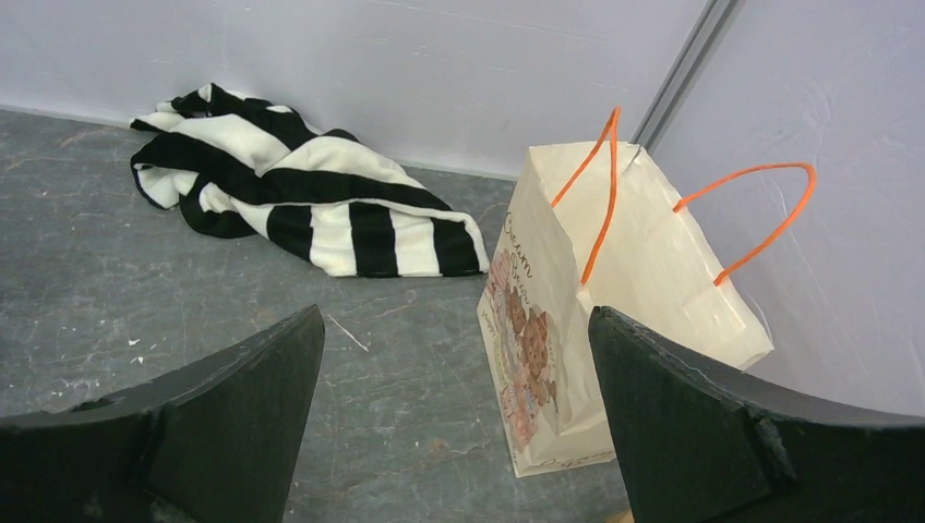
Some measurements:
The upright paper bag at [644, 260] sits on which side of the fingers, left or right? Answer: Right.
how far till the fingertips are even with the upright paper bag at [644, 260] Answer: 7.2 in.
